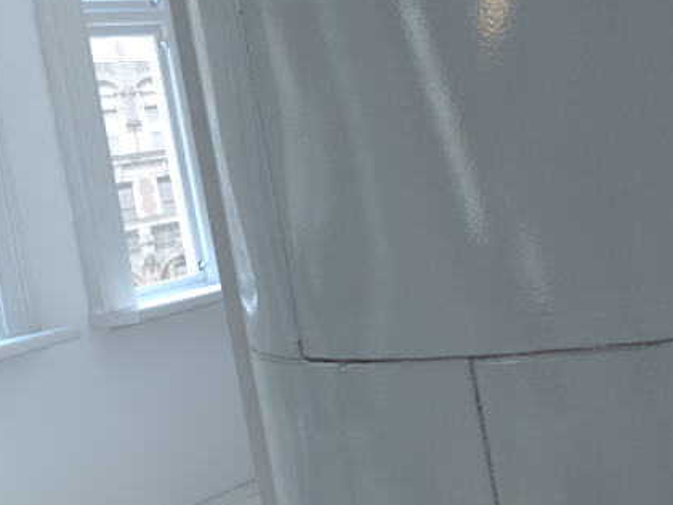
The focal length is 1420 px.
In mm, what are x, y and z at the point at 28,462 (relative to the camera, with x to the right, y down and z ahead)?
(-984, 671, 4477)

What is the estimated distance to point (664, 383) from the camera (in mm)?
678

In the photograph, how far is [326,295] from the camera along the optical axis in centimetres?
80

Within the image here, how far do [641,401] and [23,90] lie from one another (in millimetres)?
4177

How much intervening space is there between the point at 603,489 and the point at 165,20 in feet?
15.7

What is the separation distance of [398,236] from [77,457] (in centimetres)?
406

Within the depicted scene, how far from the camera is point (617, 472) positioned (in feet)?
2.28

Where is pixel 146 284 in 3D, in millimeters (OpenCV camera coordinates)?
(-690, 117, 5128)

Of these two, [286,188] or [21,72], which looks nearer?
[286,188]

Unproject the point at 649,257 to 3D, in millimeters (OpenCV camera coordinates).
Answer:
(145, 2, 674)

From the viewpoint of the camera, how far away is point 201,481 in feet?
16.8

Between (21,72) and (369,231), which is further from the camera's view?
(21,72)

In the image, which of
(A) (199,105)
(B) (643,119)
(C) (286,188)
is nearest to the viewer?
(B) (643,119)

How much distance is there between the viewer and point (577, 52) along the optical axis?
26.6 inches

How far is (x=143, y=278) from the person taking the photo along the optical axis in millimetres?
5119

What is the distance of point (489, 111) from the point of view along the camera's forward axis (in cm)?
70

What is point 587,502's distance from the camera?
0.70 meters

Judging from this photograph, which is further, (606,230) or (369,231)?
(369,231)

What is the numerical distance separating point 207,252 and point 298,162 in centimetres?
457

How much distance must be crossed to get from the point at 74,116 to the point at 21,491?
49.4 inches

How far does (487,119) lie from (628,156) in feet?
0.23

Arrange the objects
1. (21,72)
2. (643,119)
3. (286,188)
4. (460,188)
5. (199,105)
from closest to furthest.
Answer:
(643,119), (460,188), (286,188), (199,105), (21,72)

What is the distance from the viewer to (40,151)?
15.3 feet
